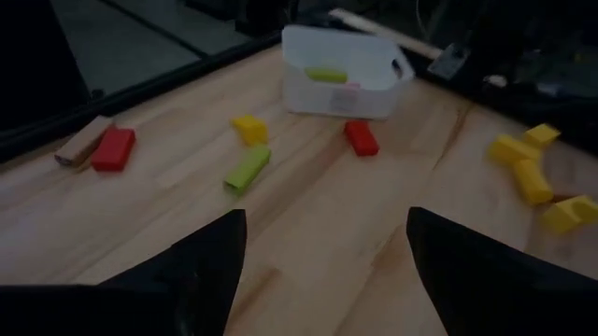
Report the depth value at point 163,154.
1. 69.9cm
2. 37.8cm
2

Report the depth value at point 158,21.
1. 558.4cm
2. 257.1cm
2

Report the depth value at point 523,52.
1. 51.2cm
2. 27.9cm
1

Report the depth value at point 363,92.
1. 45.1cm
2. 96.4cm
1

Report the depth value at point 428,96.
1. 99.0cm
2. 57.4cm
3. 294.5cm
4. 170.8cm
2

